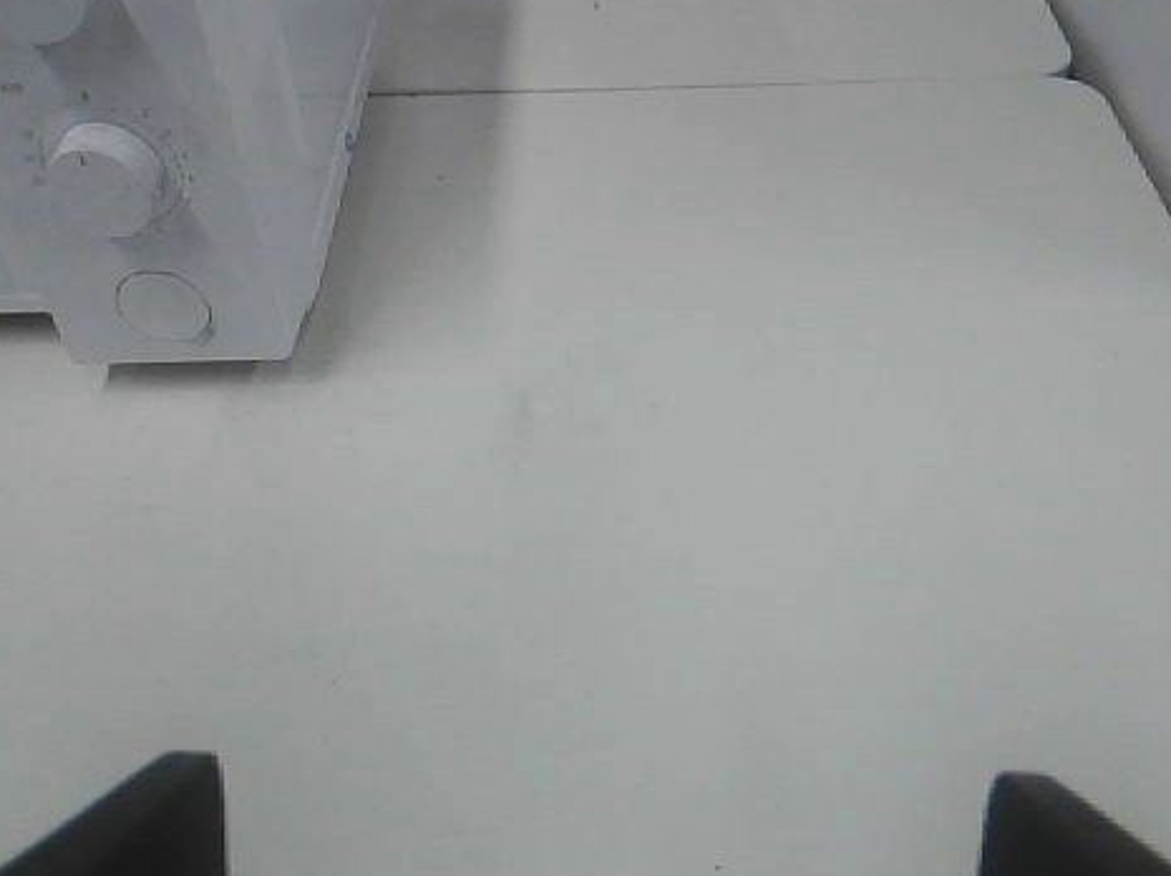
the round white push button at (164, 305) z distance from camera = 505mm
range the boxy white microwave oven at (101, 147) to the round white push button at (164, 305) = 78mm
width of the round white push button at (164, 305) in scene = 36mm
